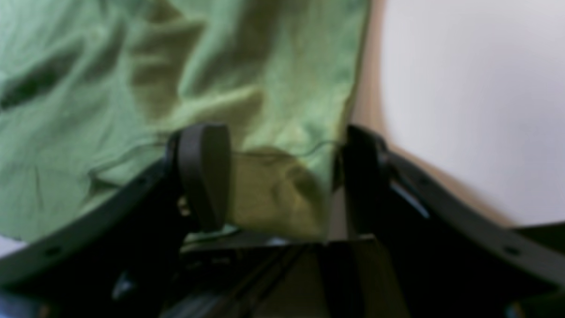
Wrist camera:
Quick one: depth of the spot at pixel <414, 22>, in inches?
About 4.2 in.
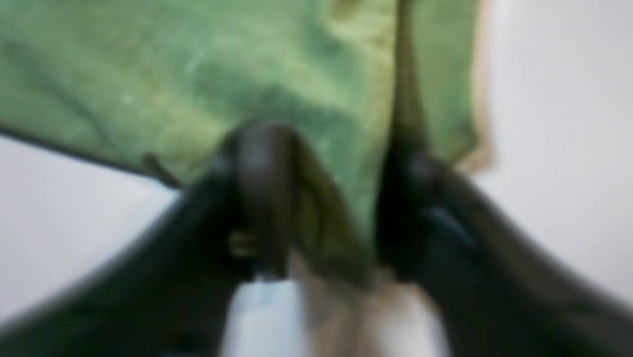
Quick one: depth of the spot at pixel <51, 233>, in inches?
About 4.9 in.
